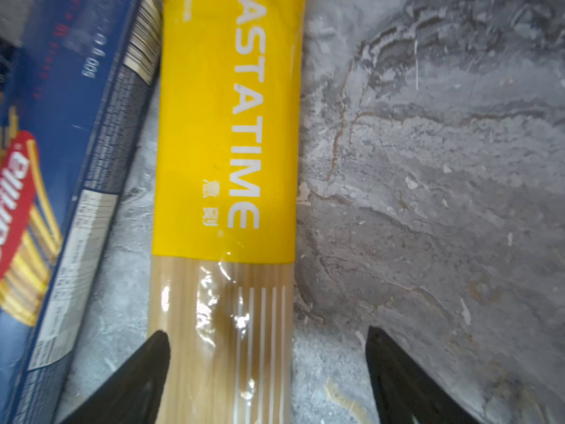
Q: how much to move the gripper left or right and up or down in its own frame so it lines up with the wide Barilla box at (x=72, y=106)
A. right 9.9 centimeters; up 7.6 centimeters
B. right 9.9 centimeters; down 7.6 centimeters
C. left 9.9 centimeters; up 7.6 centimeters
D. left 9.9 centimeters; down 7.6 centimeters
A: C
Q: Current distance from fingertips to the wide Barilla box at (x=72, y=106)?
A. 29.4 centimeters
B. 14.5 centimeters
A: B
